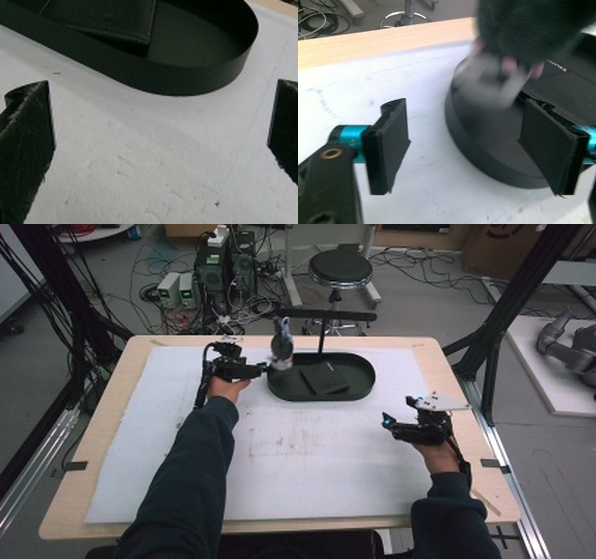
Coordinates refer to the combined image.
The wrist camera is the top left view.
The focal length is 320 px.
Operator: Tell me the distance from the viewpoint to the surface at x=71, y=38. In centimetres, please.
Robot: about 23.8 cm
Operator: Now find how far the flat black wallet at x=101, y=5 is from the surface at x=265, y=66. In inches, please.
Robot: about 6.1 in
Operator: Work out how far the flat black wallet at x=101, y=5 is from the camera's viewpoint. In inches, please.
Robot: about 11.2 in
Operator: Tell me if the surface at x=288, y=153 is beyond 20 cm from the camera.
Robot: no
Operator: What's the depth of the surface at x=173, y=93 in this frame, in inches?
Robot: about 9.4 in
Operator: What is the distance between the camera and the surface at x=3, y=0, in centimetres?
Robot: about 25.0 cm
